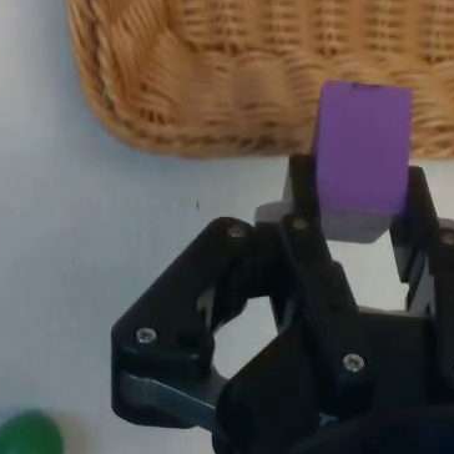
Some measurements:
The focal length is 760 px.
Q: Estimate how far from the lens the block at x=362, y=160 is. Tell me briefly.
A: Maybe 20.9 centimeters.
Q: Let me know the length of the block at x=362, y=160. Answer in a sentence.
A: I make the block at x=362, y=160 about 4.5 centimeters.
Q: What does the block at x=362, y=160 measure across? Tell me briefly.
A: Probably around 2.6 centimeters.
